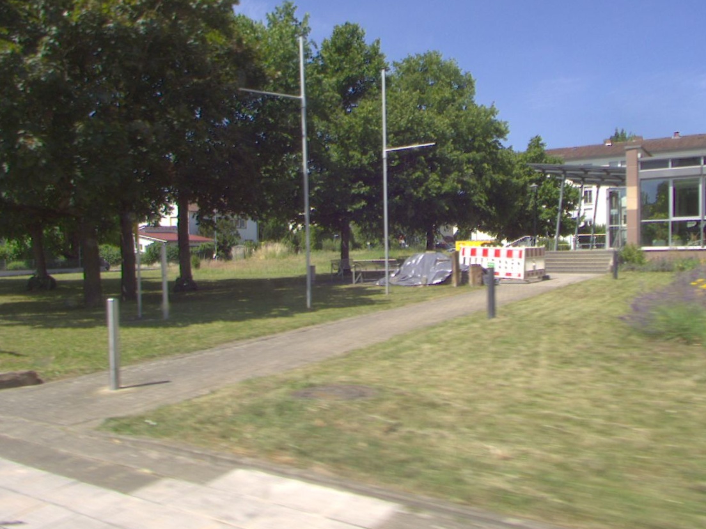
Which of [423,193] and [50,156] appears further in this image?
[423,193]

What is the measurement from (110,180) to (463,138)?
29659 mm

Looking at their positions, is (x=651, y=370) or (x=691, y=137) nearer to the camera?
(x=651, y=370)

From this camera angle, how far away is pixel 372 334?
32.4 ft

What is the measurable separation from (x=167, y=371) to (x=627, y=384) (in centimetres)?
504

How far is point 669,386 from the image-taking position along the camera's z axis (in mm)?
5470

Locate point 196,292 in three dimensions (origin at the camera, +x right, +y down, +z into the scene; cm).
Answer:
(-551, 93, 2212)

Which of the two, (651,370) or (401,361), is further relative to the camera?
(401,361)

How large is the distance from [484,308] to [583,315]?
2675 millimetres

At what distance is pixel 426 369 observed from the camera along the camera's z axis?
6.49 metres

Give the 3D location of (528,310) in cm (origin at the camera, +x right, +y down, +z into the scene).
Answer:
(326, 82, 1159)

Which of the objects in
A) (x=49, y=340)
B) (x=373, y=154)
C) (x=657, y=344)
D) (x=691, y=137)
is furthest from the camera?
(x=691, y=137)

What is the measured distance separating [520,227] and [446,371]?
4880 centimetres

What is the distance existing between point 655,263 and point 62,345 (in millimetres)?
21180

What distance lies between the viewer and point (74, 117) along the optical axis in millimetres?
11566

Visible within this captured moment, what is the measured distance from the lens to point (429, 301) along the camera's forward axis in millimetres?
15014

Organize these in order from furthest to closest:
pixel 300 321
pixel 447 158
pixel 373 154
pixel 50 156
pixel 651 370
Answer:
pixel 447 158 → pixel 373 154 → pixel 300 321 → pixel 50 156 → pixel 651 370

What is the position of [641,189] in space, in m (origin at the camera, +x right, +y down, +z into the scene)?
(11.40, -2.86, 24.69)

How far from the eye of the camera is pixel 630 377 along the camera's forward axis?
5.78 m

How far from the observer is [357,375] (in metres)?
6.58

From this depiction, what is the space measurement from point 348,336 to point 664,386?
5.13 meters

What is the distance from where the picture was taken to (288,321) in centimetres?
1165

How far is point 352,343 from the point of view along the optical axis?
29.9 ft
